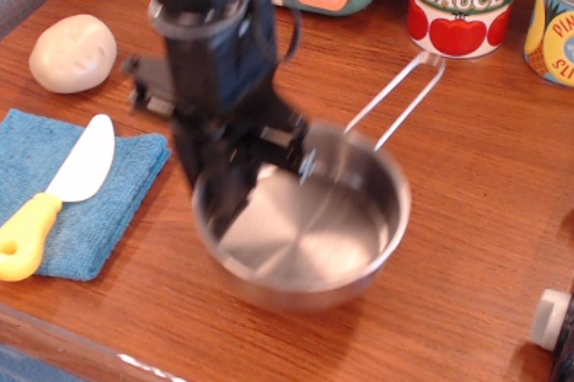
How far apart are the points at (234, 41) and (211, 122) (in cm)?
4.9
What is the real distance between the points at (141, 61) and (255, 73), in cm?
6.0
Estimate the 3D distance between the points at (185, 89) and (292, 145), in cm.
5.4
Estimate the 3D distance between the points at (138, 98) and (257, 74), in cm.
6.6
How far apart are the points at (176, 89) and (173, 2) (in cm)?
4.8
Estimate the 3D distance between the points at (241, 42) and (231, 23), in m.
0.02
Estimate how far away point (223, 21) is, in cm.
35.4
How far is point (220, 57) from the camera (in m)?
0.37
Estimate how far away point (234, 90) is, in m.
0.39
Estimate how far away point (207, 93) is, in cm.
38.1
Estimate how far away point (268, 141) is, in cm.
39.5
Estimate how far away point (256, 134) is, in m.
0.40
